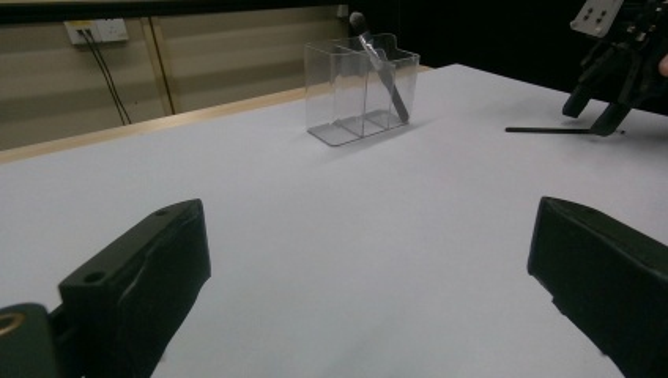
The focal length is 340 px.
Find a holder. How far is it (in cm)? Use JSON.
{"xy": [359, 81], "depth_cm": 35.8}
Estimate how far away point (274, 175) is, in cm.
33.2
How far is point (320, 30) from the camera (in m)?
1.692
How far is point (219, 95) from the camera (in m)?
1.525
